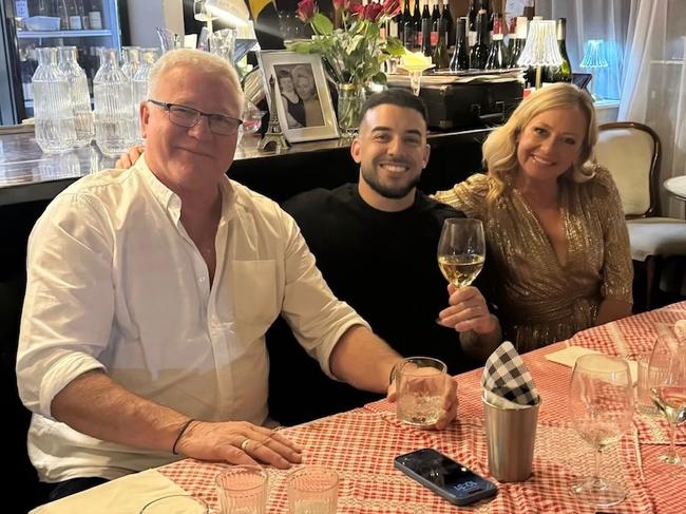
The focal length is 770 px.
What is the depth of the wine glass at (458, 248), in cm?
160.1
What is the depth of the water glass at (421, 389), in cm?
141.4
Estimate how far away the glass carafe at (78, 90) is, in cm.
241.6
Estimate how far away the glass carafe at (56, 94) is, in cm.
237.3
